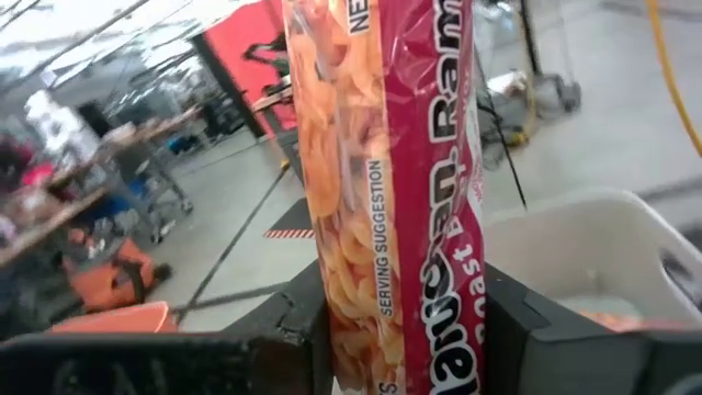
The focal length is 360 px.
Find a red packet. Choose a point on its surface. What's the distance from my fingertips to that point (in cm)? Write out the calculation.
Where the fingertips would meet: pixel (386, 260), depth ≈ 10.9 cm
Red packet: pixel (400, 188), depth ≈ 6.2 cm
Forward = object depth - fingertip depth = 6.2 - 10.9 = -4.7 cm
Right of the fingertips ≈ -0.2 cm
Down from the fingertips ≈ -2.1 cm
Distance = √(forward² + right² + down²) = √((-4.7)² + (-0.2)² + (-2.1)²) = 5.2 cm
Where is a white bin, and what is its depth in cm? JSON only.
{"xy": [593, 258], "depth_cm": 21.0}
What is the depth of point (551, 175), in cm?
176.5
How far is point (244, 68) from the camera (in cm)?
335.5
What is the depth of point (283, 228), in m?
2.530
